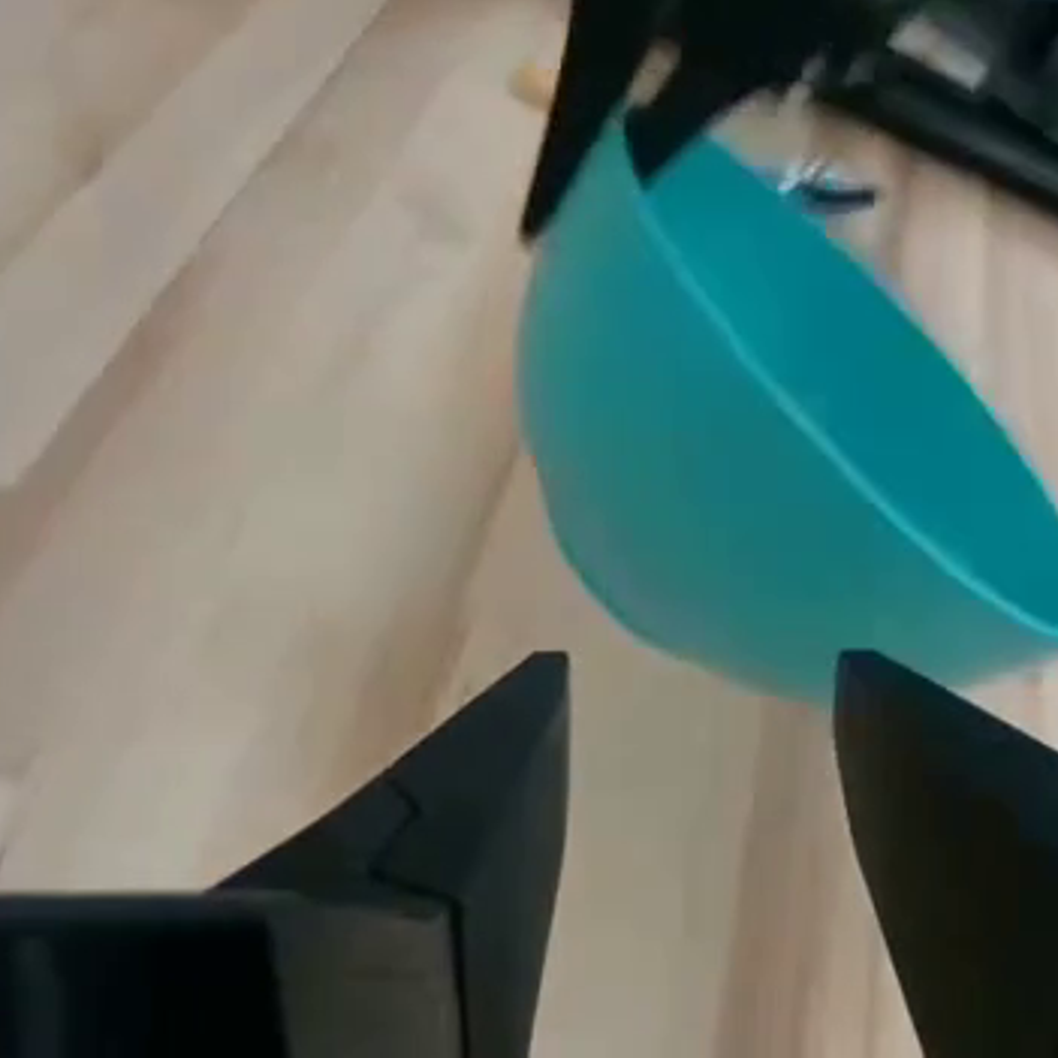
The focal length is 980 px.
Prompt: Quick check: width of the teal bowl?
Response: Roughly 11.7 cm.

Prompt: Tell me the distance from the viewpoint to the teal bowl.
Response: Looks like 15.9 cm.

